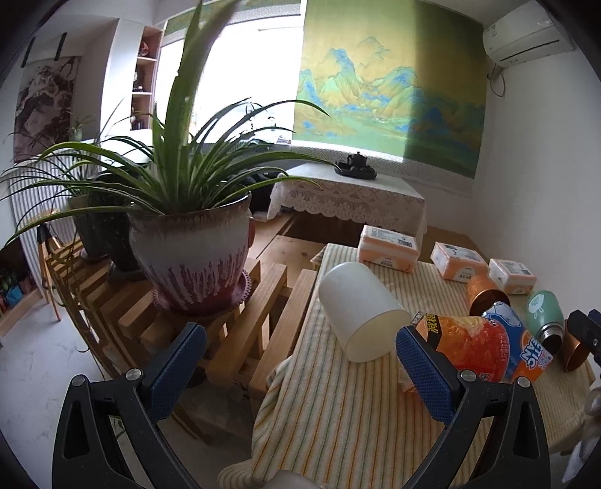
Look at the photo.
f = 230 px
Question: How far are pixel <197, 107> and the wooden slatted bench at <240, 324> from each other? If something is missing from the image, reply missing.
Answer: 299.9 centimetres

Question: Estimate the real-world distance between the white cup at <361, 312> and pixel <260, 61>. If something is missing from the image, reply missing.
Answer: 276.5 centimetres

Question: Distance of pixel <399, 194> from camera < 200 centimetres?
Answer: Yes

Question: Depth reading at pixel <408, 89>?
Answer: 120.5 centimetres

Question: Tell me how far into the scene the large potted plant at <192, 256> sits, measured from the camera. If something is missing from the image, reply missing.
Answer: 20.6 centimetres

